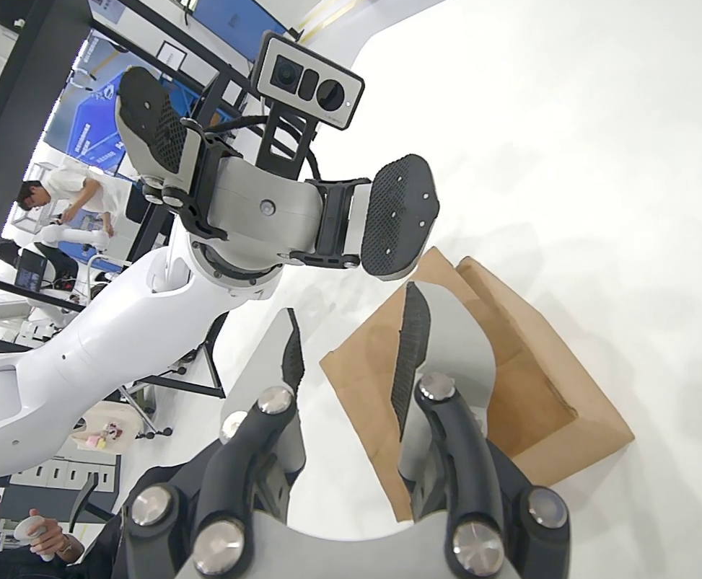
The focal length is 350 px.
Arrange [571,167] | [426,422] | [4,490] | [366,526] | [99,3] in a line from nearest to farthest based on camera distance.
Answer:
[426,422] → [571,167] → [366,526] → [4,490] → [99,3]

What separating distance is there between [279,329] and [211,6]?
3.353 metres

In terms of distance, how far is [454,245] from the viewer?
0.889 ft

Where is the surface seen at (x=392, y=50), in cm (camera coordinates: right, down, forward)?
(5.4, -31.2, 44.5)

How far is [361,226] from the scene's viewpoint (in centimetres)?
18.5

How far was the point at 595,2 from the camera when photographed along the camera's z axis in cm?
23.5

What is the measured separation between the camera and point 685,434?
13.6cm

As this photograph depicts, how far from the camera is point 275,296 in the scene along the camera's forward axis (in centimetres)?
46.9

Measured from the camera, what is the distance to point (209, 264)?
0.260 m

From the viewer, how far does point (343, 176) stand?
437 mm

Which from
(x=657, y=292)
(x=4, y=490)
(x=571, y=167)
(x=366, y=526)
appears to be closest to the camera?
(x=657, y=292)

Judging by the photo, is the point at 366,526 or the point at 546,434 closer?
the point at 546,434

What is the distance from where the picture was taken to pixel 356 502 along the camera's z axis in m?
0.261

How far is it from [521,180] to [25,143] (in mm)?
1043

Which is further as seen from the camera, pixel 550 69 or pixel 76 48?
pixel 76 48

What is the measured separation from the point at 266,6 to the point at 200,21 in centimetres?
76.1

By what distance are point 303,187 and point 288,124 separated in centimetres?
8.6

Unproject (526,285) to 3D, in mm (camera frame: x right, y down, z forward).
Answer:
(111, -1, 216)

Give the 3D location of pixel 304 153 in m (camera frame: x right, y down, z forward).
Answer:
(-0.034, -0.099, 0.260)

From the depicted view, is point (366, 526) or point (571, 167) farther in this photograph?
point (366, 526)

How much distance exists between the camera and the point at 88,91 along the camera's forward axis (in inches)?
103.49

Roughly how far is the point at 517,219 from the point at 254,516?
235mm

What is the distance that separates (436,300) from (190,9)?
3539mm
